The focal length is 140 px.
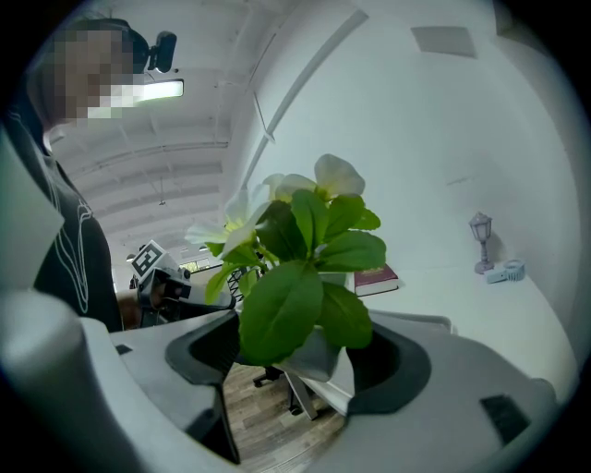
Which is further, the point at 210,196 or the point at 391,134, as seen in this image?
the point at 210,196

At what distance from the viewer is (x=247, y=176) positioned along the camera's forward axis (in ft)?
6.039

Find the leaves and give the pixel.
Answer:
[309,268]

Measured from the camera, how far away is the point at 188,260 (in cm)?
498.2

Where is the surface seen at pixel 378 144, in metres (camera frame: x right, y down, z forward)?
(0.372, -0.423, 0.503)

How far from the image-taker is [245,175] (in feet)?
5.959

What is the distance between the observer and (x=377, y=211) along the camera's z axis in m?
0.593

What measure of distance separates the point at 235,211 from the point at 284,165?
47.08 inches

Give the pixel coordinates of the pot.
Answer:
(319, 357)

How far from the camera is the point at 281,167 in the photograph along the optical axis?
3.847 feet

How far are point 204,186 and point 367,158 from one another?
444.9 cm

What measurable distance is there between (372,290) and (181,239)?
260.64 inches

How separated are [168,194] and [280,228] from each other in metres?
4.822

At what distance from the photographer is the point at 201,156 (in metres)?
2.570

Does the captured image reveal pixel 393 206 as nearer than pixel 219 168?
Yes

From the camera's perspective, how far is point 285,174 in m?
1.143

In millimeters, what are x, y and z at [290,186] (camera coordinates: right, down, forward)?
(-4, -39, 99)

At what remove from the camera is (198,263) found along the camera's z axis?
5.095 meters

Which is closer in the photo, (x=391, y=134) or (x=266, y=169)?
(x=391, y=134)
